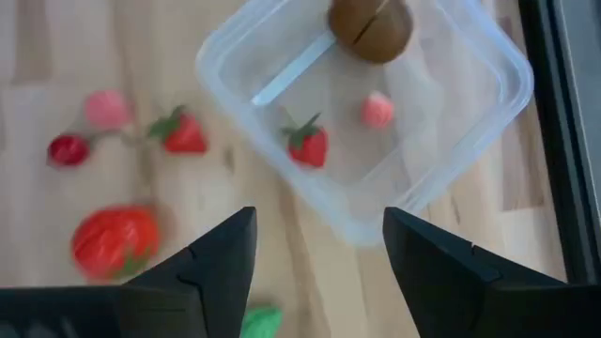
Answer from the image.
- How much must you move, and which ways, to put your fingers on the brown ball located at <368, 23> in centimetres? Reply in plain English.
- It's 4.1 cm right, 7.9 cm up and 16.3 cm forward.
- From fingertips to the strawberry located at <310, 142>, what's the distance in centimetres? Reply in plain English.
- I'd put it at 15.1 cm.
